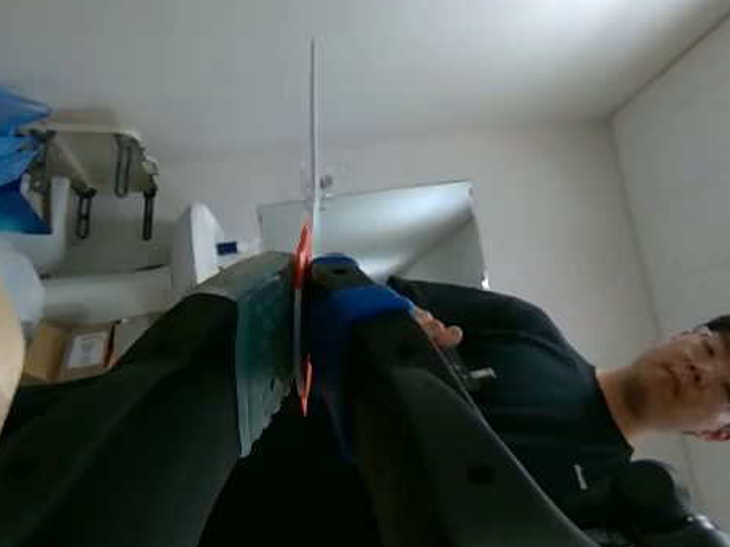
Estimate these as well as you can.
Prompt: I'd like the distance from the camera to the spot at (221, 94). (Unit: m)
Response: About 1.90 m.

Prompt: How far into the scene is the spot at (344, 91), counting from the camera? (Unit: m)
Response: About 2.00 m.

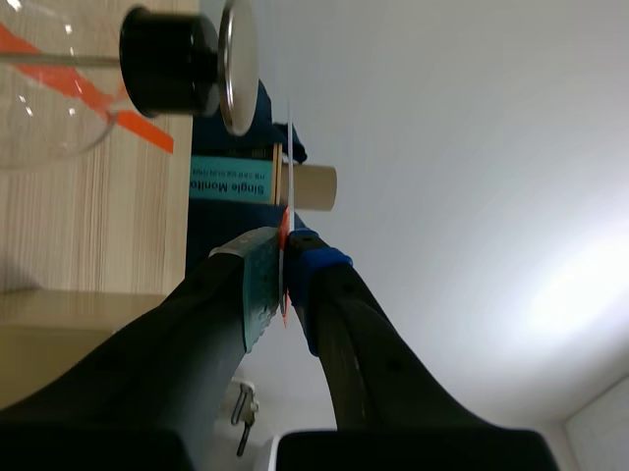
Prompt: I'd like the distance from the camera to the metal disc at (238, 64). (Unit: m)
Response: About 0.13 m.

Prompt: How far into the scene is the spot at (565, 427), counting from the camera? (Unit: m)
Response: About 2.17 m.

